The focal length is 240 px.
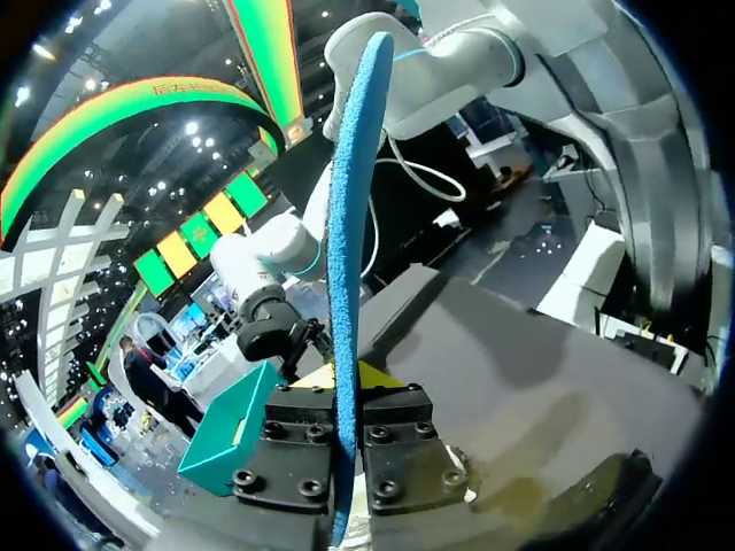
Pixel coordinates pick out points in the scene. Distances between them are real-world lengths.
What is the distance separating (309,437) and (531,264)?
6.617 feet

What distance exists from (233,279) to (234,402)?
58.6 centimetres

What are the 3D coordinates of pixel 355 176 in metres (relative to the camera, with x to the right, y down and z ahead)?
(-0.001, -0.030, 0.070)

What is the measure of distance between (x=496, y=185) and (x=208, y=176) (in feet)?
22.97

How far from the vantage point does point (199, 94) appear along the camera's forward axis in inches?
106.31

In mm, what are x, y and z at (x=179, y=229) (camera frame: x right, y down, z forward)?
(-5136, -1288, 5593)

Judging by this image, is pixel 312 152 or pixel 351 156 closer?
pixel 351 156

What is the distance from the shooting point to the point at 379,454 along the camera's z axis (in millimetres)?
60

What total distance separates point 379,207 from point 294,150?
0.95 meters

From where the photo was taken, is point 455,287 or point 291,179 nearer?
point 455,287

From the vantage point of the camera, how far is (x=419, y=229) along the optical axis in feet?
7.85

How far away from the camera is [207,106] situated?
3.07 m

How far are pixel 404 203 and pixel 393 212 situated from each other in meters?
0.15

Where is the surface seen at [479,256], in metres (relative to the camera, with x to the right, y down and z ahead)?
(1.191, -0.165, 2.166)

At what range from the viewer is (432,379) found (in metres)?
0.43

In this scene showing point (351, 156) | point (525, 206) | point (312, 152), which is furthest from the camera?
point (525, 206)

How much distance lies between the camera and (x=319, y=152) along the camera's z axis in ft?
6.48

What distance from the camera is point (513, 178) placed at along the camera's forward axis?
2.74 meters

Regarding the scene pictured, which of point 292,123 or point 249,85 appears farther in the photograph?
point 292,123

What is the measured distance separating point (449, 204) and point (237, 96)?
4609 mm

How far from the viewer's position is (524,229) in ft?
6.39

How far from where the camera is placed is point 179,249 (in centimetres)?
561.6

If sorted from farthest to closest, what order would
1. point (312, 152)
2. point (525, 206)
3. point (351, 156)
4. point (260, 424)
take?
point (525, 206) → point (312, 152) → point (260, 424) → point (351, 156)
